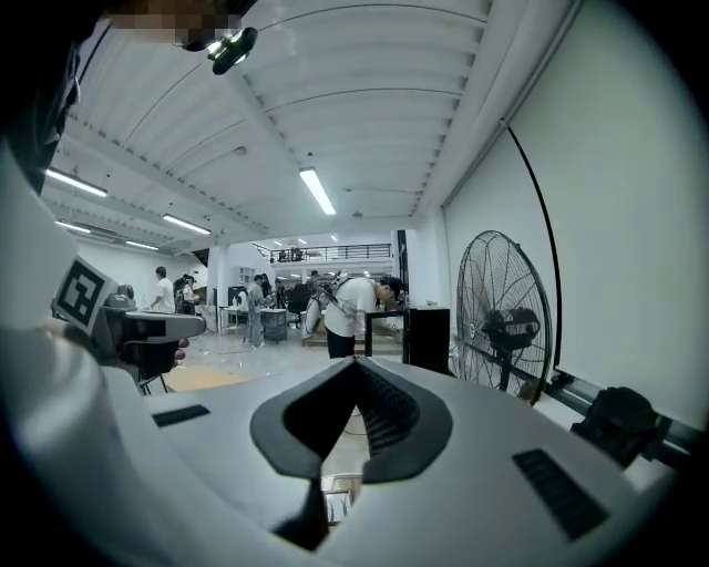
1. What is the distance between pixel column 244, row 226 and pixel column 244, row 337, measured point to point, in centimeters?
Approximately 278.2 centimeters.
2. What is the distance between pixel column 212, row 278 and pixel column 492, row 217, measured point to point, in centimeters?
Approximately 661.3 centimeters.
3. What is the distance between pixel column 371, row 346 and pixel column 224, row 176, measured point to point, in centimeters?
Approximately 302.1 centimeters.
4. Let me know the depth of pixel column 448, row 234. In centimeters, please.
Approximately 251.6 centimeters.
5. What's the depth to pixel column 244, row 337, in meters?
Approximately 3.685 meters.
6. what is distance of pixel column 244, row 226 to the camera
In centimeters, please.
Approximately 351.0 centimeters.
